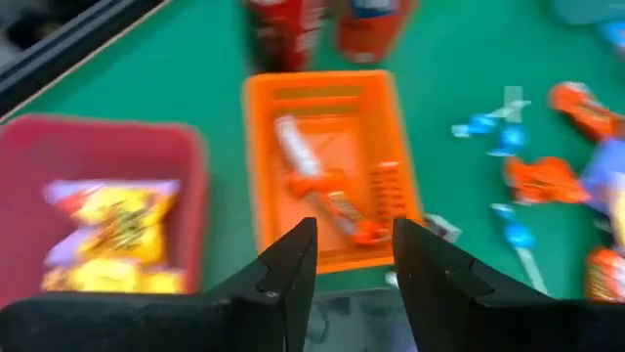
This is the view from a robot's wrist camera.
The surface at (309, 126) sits 29.6 cm from the camera.
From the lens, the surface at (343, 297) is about 26.1 cm away.
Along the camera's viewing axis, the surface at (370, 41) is 29.1 cm out.
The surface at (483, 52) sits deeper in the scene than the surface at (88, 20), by 6.6 cm.
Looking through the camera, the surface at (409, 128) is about 31.4 cm away.
